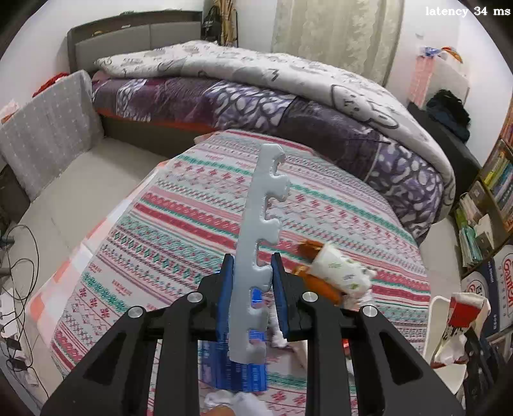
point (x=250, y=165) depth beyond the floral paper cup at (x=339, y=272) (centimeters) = 19.0
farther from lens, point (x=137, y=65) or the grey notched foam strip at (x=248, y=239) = point (x=137, y=65)
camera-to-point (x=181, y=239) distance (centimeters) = 28.0
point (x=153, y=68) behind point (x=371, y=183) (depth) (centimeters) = 19.7
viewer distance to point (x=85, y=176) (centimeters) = 72.8
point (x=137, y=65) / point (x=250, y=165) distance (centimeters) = 103.7
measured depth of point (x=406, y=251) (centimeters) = 30.9
